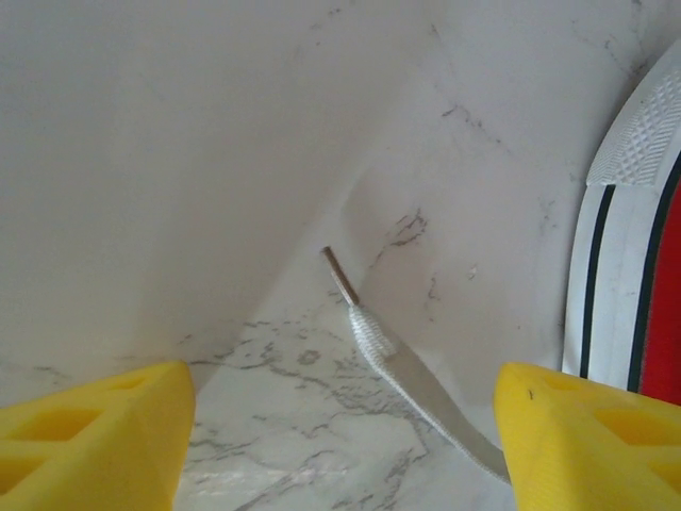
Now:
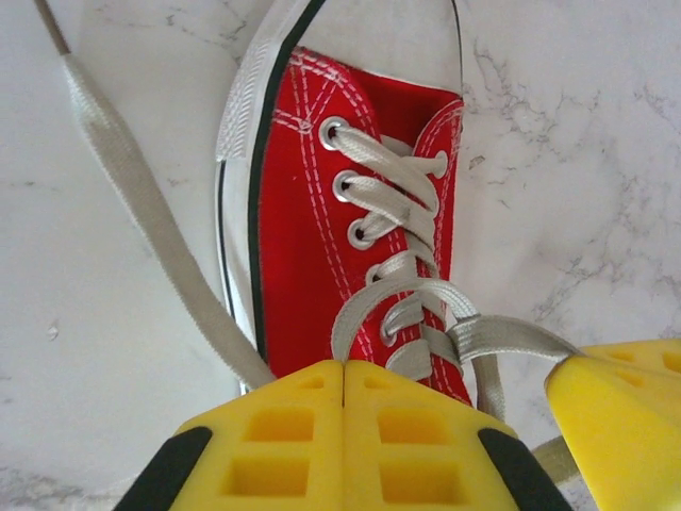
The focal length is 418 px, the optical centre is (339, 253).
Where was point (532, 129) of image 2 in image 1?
out of view
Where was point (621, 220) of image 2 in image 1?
out of view
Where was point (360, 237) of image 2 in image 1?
out of view
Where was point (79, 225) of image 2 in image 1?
[512, 188]
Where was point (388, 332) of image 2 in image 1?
out of view
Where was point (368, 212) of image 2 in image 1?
out of view
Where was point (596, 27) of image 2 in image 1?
out of view
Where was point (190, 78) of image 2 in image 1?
[604, 95]
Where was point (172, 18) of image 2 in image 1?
[608, 43]
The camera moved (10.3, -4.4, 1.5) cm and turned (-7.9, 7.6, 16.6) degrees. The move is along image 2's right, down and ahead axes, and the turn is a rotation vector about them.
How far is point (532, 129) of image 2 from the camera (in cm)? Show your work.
Match in image 1: out of view, so can't triangulate
Depth ≈ 25.4 cm
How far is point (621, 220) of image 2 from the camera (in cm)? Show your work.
Match in image 1: out of view, so can't triangulate
Depth ≈ 33.6 cm
